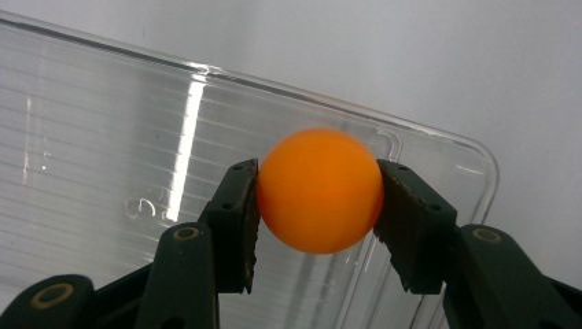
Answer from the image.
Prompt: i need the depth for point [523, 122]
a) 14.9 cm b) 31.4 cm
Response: a

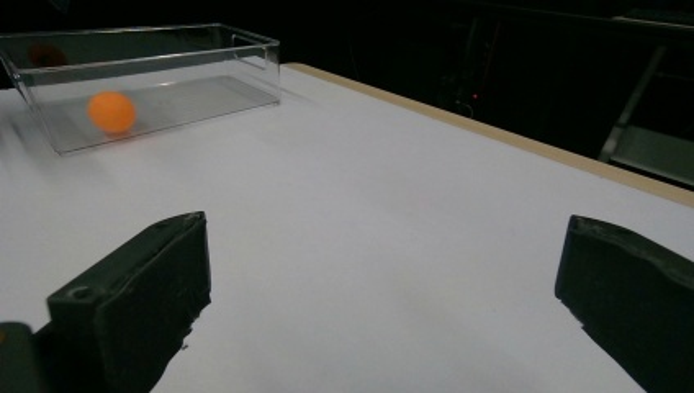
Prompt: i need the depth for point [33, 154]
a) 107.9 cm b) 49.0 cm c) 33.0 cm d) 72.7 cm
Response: c

